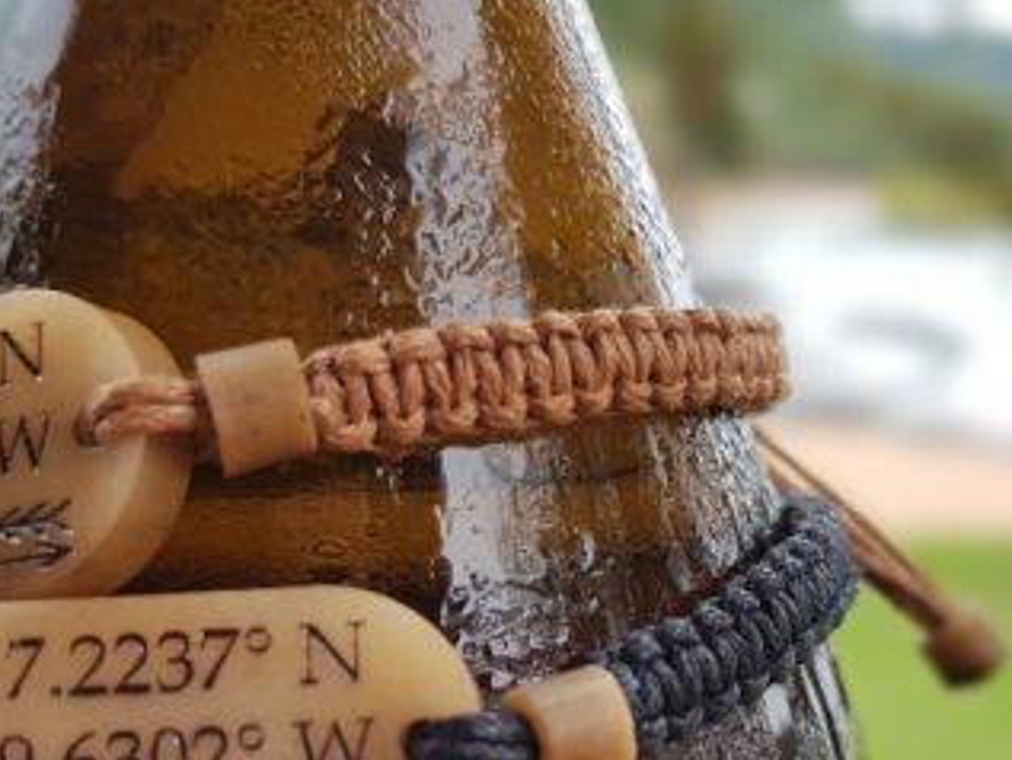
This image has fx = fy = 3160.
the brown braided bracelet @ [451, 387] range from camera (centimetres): 17
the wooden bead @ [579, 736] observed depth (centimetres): 16
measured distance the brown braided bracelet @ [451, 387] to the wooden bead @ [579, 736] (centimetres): 2
